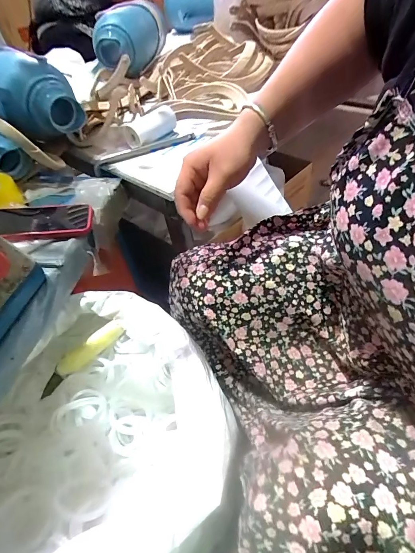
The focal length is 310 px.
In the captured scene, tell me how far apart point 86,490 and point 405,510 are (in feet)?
1.150

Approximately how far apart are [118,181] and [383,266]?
0.551 meters

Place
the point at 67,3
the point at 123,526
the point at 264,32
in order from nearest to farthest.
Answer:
the point at 123,526 → the point at 264,32 → the point at 67,3

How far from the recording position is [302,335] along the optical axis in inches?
17.35

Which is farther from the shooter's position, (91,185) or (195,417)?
(91,185)

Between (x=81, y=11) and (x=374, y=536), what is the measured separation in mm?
1764

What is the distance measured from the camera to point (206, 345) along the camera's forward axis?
1.582 feet

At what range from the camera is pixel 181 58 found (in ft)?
2.819

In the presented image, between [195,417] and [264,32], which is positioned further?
[264,32]

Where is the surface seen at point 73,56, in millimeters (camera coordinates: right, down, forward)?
(-442, -728, 1039)

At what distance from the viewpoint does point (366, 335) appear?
358 mm

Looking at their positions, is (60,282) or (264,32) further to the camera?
(264,32)

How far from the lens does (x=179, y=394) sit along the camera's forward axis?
409 millimetres

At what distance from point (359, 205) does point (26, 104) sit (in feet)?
2.165

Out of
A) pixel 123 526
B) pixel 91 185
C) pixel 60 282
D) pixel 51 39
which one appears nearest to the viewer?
pixel 123 526

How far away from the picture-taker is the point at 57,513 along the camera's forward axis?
0.366 meters

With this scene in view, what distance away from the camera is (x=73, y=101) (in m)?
0.633

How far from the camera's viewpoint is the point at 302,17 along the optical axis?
0.728 m

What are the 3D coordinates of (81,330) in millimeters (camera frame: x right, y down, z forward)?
(-237, 103, 592)

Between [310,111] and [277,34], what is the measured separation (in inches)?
20.42

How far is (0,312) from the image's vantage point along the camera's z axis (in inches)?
15.87

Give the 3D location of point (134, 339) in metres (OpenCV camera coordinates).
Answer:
(-0.124, 0.107, 0.531)

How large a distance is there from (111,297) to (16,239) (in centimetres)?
17.2
